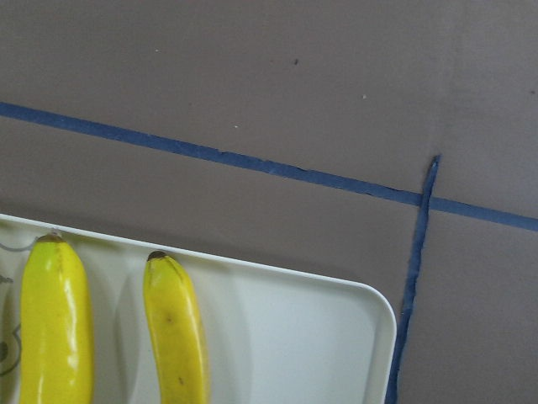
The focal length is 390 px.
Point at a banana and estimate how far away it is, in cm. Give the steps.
Pixel: (174, 321)
Endpoints: (150, 332), (201, 324)
Size in the image = √((201 − 150)² + (332 − 324)²) = 52 px
Actual size ≈ 3.2 cm
Depth = focal length × actual size / size in the image = 390 × 3.2 / 52 = 24.0 cm
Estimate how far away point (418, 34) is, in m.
0.321
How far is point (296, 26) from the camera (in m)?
0.309
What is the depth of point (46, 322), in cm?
23.9
